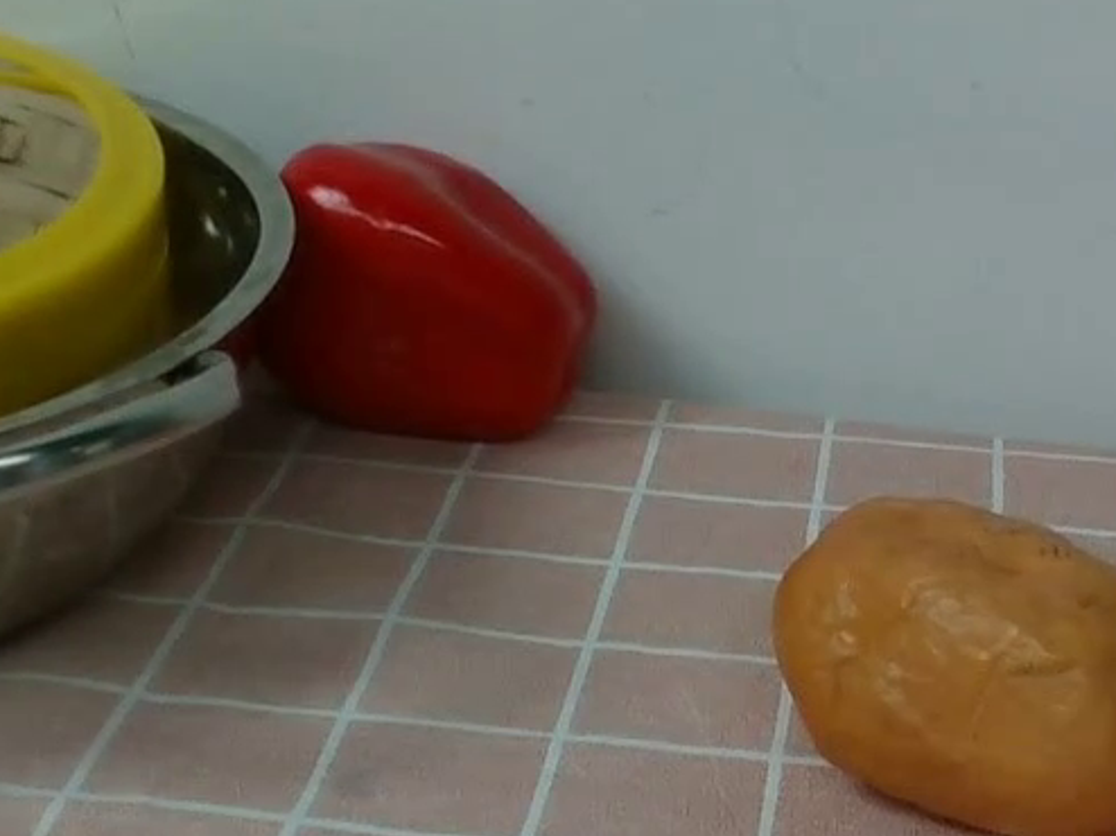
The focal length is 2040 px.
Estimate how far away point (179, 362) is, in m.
0.445
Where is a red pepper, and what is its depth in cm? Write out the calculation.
Position in the image: (428, 317)
Opposite edges: (411, 434), (451, 159)
Apparent size = √((451 - 411)² + (434 - 159)²) = 278 px
Real size ≈ 7.5 cm
Distance = focal length × real size / apparent size = 2040 × 7.5 / 278 = 55.0 cm
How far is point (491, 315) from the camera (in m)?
0.548
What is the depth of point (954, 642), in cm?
39.7
